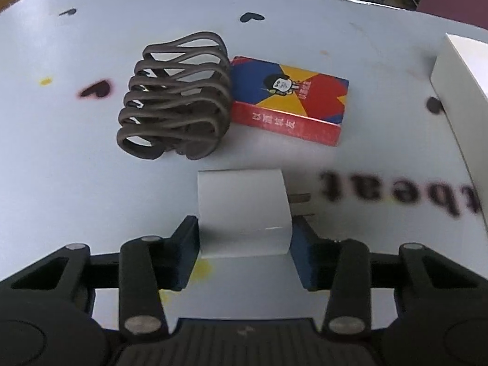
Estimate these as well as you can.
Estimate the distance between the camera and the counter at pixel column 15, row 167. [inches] roughly 7.6 inches
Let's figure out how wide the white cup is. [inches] roughly 1.5 inches
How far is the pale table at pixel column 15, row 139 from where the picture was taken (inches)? roughly 8.4 inches
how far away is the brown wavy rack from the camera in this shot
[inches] roughly 7.1 inches
